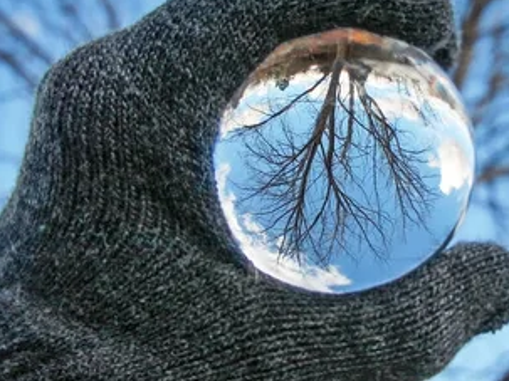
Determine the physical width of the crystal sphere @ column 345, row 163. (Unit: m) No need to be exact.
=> I'd estimate 0.07 m.
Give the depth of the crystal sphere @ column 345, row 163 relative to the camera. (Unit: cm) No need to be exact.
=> Approximately 35 cm.
